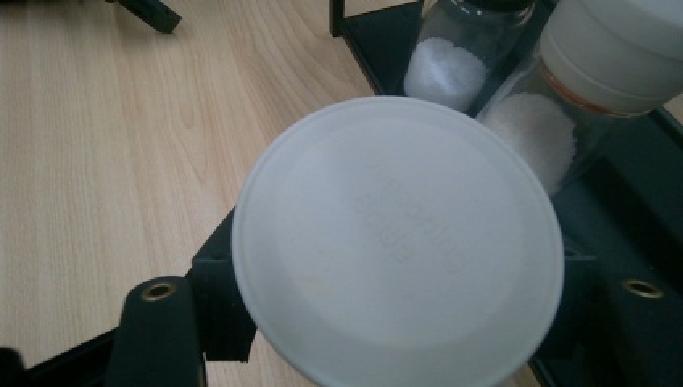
Is pixel x=123, y=234 less than 30 centimeters away from where the picture was taken? Answer: yes
Depth-wise, how much farther is pixel x=263, y=62 than pixel x=74, y=258? Answer: 7.7 centimeters more distance.
What depth would a depth sensor at the camera report for pixel x=166, y=226? Answer: Maybe 21.5 centimeters.
what's the gap in depth from pixel x=490, y=34 to pixel x=179, y=84 Answer: 8.0 centimeters farther.
How far does pixel x=63, y=115 lie from the point of view of this shot? Answer: 25.0 centimeters from the camera.
